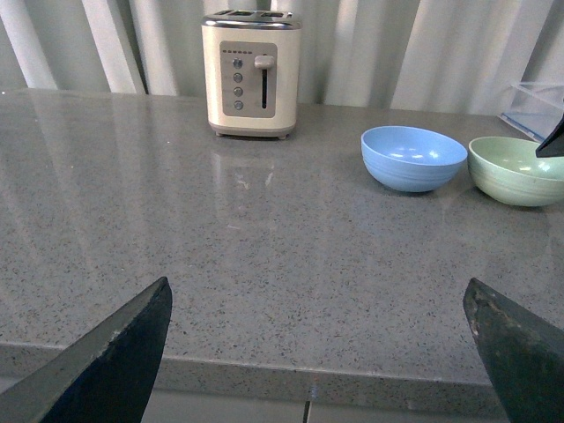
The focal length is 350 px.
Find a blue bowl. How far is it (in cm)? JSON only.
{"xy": [397, 150], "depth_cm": 50.9}
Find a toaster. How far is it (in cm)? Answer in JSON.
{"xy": [251, 46], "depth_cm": 49.7}
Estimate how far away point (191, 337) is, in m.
0.257
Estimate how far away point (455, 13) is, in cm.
69.5
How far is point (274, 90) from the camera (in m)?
0.532
